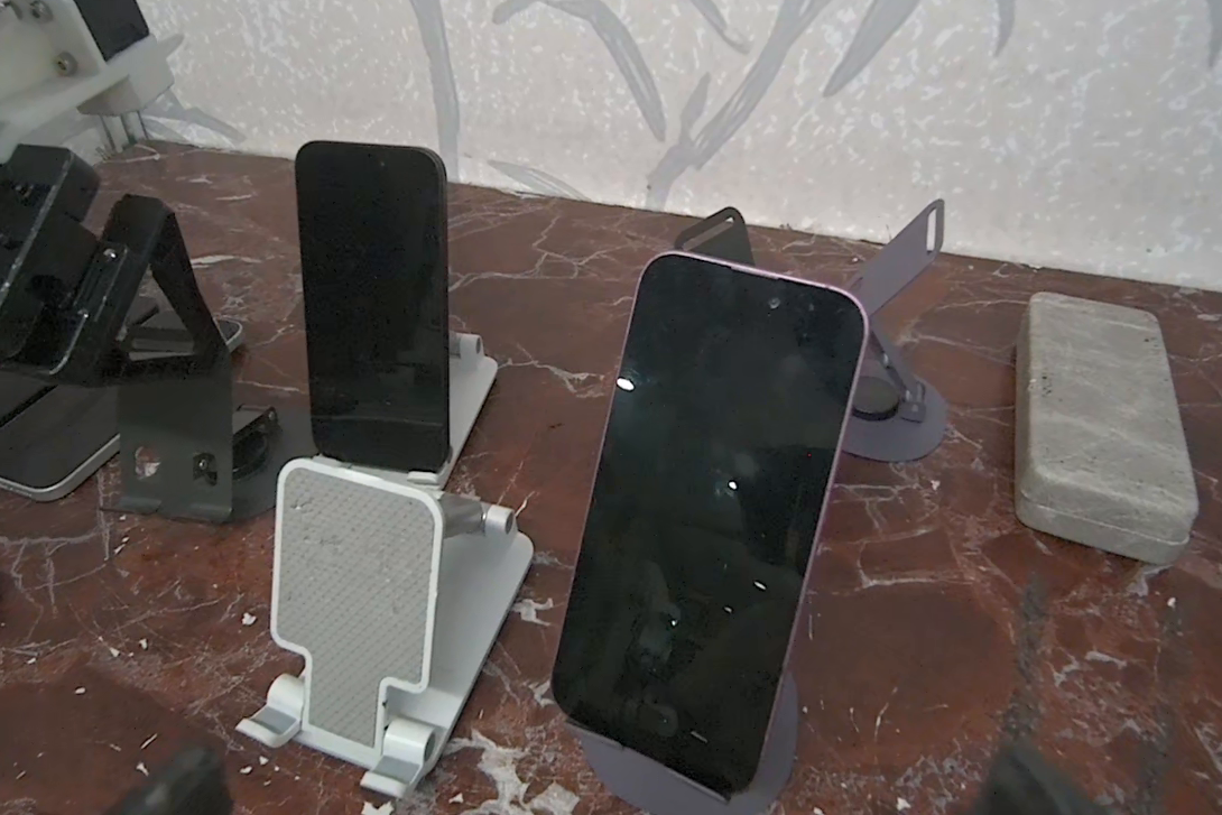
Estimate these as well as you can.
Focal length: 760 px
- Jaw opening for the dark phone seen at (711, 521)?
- About 0.069 m across.
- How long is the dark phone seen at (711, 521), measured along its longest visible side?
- Probably 0.143 m.
